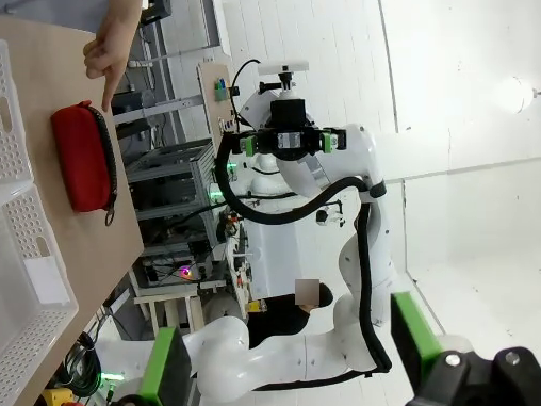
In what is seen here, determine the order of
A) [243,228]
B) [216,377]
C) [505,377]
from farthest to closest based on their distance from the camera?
[243,228] → [216,377] → [505,377]

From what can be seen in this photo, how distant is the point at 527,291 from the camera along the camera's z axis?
348.4 cm

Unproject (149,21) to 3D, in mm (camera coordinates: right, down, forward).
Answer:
(-1121, -1675, 3197)

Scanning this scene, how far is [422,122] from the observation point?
399.4 cm

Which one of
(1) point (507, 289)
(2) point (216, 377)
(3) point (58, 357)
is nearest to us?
(3) point (58, 357)

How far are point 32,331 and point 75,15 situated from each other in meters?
2.477

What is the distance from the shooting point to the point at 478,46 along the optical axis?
359.5 centimetres

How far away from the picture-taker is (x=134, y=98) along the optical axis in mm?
2374

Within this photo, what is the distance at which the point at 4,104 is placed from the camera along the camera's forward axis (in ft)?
1.477

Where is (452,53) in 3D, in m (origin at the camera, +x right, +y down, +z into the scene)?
(1.971, -1.629, 3.681)

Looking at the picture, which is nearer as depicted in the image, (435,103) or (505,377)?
(505,377)

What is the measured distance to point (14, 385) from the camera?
370 mm

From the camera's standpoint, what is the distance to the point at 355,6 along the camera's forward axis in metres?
3.664

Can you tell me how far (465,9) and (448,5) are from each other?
0.667 feet

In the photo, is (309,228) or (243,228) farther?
(309,228)

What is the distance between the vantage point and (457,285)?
403.4cm

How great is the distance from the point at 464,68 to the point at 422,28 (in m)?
0.651

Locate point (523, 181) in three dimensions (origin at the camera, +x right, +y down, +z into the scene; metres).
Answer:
(3.063, -0.265, 3.994)

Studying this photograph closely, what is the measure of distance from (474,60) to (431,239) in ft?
7.159

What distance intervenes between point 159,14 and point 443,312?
406.9 cm

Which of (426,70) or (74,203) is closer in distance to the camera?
(74,203)

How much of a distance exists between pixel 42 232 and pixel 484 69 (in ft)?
14.568

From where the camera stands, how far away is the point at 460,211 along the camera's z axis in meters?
4.253
